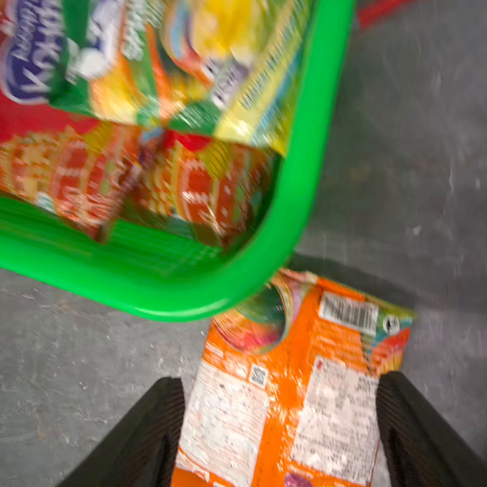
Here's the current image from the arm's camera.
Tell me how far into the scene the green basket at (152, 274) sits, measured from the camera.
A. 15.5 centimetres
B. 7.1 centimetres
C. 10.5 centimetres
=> A
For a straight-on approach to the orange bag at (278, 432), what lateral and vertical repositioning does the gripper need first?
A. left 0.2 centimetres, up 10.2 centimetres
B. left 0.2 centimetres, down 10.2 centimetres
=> B
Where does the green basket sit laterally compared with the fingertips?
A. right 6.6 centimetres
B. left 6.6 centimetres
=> B
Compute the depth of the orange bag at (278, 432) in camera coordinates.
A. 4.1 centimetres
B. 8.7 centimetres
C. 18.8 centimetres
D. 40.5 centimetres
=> C
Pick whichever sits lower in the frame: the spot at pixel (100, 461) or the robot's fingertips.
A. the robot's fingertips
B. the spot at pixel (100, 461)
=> B
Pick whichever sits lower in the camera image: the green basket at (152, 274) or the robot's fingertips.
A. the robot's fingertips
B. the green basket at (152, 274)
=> A
